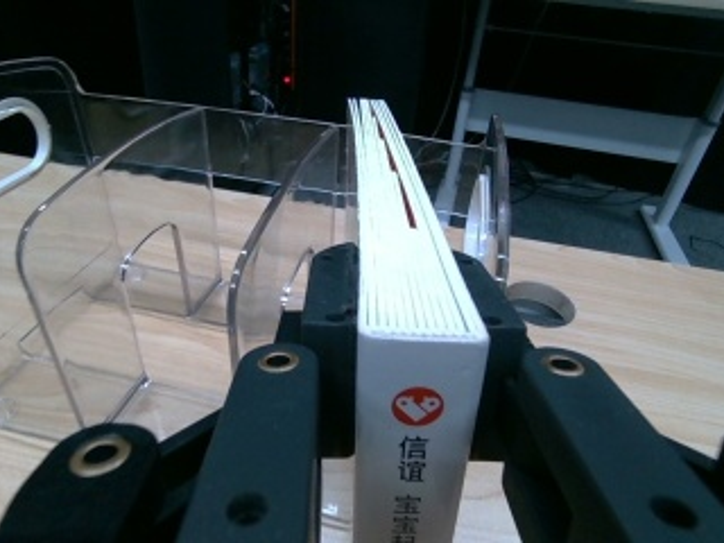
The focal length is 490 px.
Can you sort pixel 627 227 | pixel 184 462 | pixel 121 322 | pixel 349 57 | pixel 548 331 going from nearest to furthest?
pixel 184 462
pixel 121 322
pixel 548 331
pixel 349 57
pixel 627 227

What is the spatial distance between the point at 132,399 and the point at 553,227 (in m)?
1.708

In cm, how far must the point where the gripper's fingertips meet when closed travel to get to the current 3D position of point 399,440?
4.0

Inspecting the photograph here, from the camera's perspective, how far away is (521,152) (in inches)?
81.79

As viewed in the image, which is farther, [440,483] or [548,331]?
[548,331]

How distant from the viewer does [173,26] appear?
1217 millimetres

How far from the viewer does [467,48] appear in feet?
5.307

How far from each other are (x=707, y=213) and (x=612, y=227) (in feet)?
1.817

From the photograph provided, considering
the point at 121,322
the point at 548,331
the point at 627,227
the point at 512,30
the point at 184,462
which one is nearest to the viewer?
the point at 184,462

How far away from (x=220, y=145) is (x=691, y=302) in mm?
346

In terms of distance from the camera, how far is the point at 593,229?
1760 mm

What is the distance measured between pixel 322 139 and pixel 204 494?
0.656 ft

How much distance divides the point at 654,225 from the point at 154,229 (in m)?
1.893

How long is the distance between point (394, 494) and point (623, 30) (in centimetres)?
186.5

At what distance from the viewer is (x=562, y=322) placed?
0.339 metres

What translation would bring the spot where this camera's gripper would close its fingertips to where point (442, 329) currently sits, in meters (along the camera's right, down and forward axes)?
(0.005, 0.002, -0.040)

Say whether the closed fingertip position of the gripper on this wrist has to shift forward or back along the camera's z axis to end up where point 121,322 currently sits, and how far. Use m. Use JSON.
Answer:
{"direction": "forward", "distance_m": 0.120}

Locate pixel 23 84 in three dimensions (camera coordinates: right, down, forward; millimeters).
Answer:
(-170, -94, 242)

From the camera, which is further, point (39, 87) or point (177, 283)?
point (177, 283)

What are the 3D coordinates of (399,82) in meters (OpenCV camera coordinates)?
(0.111, -0.566, 1.471)

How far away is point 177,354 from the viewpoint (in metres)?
0.289

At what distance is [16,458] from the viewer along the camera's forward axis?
0.756 feet

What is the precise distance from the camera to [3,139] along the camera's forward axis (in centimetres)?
24.0

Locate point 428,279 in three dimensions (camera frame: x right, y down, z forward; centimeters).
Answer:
(1.1, 0.1, 8.5)

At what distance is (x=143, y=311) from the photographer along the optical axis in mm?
316

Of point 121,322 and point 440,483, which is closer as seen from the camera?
point 440,483

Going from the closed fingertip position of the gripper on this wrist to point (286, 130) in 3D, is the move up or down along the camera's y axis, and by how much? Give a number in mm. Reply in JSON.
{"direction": "up", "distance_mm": 84}
